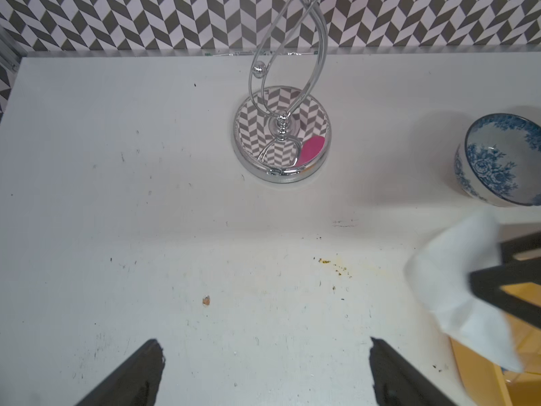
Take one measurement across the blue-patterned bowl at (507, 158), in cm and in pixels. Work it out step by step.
Physical size: about 12.0 cm
Edges: (506, 113), (506, 207)
Apparent size = 207 - 113 = 94 px
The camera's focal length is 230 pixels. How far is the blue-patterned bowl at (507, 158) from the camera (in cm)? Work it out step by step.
Distance from the camera = focal length * physical size / apparent size = 230 * 12.0 / 94 = 29.4 cm
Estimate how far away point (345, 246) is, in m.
0.30
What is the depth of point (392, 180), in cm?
33.1
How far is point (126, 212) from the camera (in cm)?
32.3
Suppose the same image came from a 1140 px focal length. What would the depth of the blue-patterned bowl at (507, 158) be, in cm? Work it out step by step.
Distance from the camera = focal length * physical size / apparent size = 1140 * 12.0 / 94 = 145.5 cm
